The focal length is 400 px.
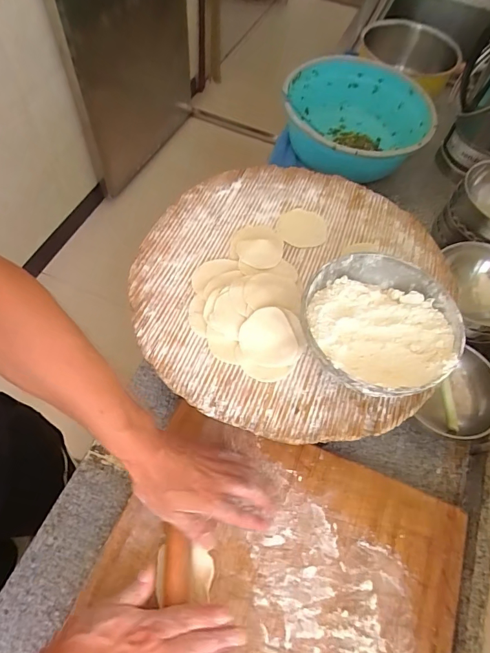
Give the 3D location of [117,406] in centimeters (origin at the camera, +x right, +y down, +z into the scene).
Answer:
(-13.2, 8.2, 41.4)

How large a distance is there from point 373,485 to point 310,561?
0.120m

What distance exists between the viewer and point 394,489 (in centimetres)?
50.7

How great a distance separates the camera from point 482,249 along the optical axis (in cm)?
58.9

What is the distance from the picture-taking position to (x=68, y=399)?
1.291ft

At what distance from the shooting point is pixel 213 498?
0.434 meters

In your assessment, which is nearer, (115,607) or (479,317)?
(115,607)

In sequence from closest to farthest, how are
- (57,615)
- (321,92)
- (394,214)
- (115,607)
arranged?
(115,607), (57,615), (394,214), (321,92)

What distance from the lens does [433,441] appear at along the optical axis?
0.564 m

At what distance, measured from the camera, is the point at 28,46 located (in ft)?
3.704

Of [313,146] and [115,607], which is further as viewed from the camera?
[313,146]

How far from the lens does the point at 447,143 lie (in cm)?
79.0

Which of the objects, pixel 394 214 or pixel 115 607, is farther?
pixel 394 214

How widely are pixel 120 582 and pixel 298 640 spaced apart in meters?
0.201

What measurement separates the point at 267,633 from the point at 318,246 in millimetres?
467

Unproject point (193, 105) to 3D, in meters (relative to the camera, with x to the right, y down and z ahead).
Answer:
(-0.261, -1.126, 2.038)

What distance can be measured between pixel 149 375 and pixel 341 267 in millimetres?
309

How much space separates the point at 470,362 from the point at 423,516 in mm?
213

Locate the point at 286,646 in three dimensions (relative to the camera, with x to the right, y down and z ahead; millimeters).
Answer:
(43, 338, 424)

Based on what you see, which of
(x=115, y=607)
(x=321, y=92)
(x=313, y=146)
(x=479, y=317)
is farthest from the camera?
(x=321, y=92)

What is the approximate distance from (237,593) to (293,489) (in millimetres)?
128

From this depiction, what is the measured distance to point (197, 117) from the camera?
208.1 centimetres

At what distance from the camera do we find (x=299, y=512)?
0.488m
